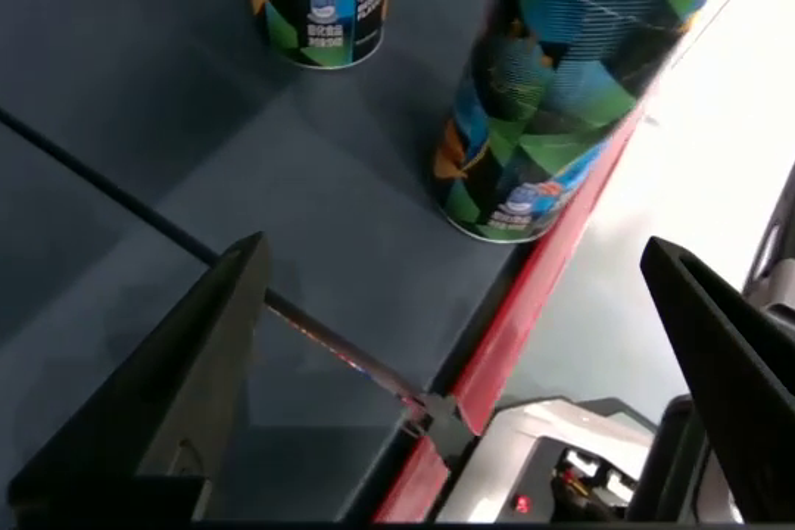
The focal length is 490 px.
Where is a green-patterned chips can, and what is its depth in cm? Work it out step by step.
Pixel: (324, 31)
Opposite edges: (267, 34), (382, 34)
Size in pixels = 382 - 267 = 115 px
True size ~ 5.7 cm
Depth = focal length * true size / size in pixels = 490 * 5.7 / 115 = 24.3 cm
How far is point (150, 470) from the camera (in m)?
0.070
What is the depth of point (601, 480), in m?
0.948
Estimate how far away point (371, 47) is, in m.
0.255
